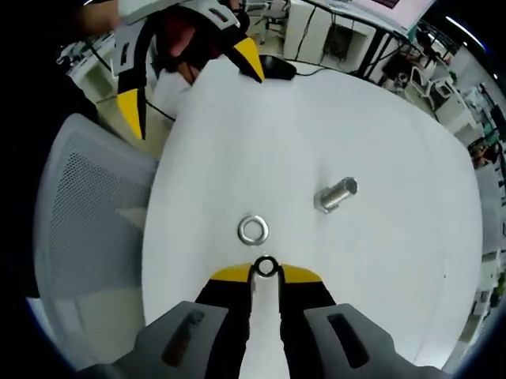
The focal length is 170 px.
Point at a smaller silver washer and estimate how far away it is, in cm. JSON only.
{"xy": [255, 219], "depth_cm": 19.3}
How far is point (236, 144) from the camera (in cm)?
22.2
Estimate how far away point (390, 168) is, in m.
0.22
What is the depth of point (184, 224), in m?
0.19
